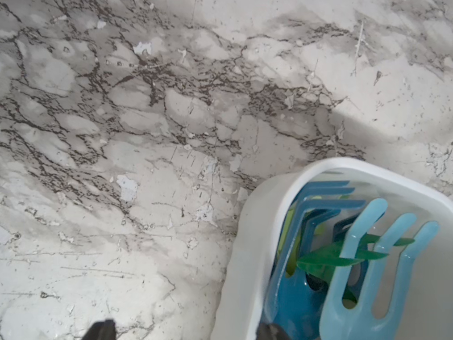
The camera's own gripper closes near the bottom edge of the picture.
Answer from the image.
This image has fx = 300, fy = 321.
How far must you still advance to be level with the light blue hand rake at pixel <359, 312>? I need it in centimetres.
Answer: 6.6 cm
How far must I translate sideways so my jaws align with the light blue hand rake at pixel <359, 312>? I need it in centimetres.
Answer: right 10.9 cm
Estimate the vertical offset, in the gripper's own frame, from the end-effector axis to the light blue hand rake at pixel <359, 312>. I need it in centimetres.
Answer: down 7.2 cm
